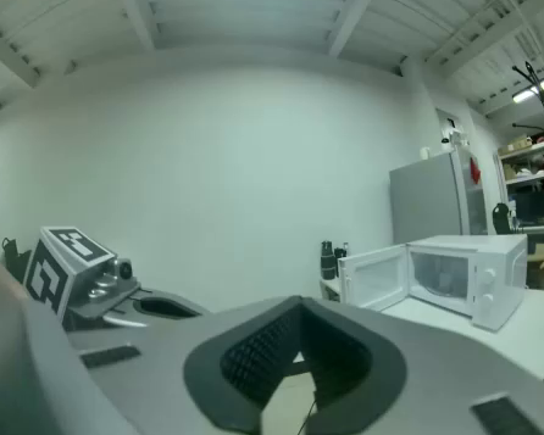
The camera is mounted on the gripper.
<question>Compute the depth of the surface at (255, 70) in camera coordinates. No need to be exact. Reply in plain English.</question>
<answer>Maybe 1.2 m.</answer>
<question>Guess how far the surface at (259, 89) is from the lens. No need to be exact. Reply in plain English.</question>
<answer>1.2 m, roughly.</answer>
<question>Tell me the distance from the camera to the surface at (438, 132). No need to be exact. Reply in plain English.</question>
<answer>The depth is 1.2 m.</answer>
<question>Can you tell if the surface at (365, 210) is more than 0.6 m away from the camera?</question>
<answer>Yes</answer>
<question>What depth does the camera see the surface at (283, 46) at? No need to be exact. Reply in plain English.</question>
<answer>1.3 m or so.</answer>
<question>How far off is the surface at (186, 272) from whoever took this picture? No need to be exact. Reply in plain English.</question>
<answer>Its depth is about 1.1 m.</answer>
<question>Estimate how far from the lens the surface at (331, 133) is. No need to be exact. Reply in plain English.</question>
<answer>1.3 m from the camera.</answer>
